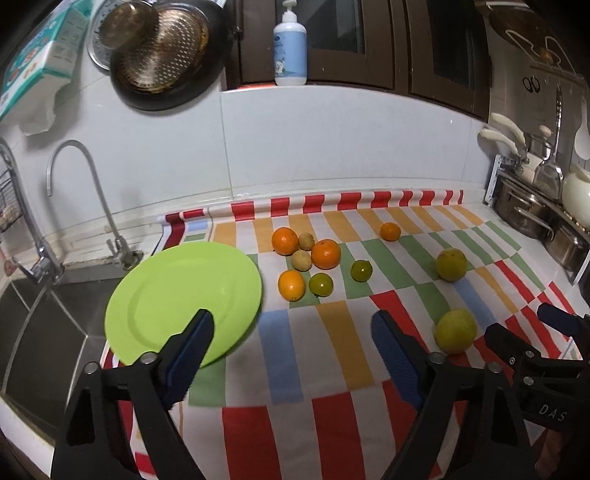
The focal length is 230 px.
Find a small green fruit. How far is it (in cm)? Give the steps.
Location: (320, 284)
Opposite edges: (308, 285), (333, 285)
Size in the image = 333 − 308 = 25 px
Real size ≈ 3.0 cm
Depth = focal length × real size ÷ size in the image = 230 × 3.0 ÷ 25 = 27.6 cm
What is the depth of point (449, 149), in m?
0.422
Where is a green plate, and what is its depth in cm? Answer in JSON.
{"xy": [177, 295], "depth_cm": 27.3}
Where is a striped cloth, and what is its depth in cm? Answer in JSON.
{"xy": [332, 369], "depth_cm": 19.5}
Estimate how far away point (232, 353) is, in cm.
21.2
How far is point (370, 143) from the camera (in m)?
0.401
